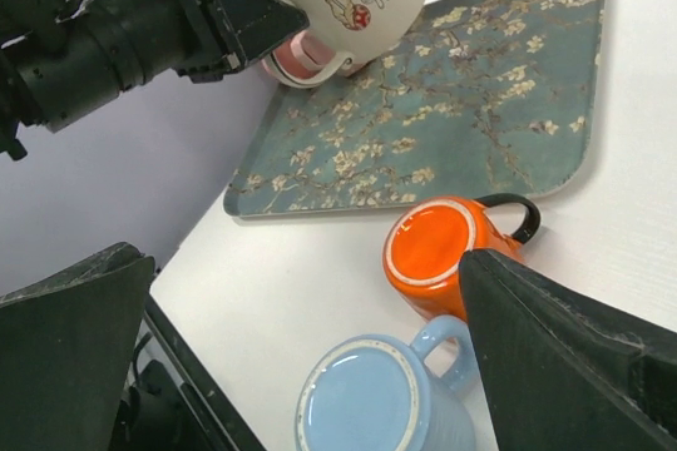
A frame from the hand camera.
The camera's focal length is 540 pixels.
1. Which side would I find the tray at 458,119 on relative to my fingers, left or right?
Right.
2. fingertips to the tray at 458,119, forward component along the tool axis only (millimetres)?
328 millimetres.
3. Give me the side offset to the orange mug at 443,228, measured from the fingertips. In millimetres, please.
95 millimetres to the right.
4. Work out how far the gripper fingertips are from the blue mug at 384,429. In millimetres, please.
221 millimetres.
5. Along the approach axis only, how far from the fingertips to the orange mug at 443,228 (millimetres)?
144 millimetres.
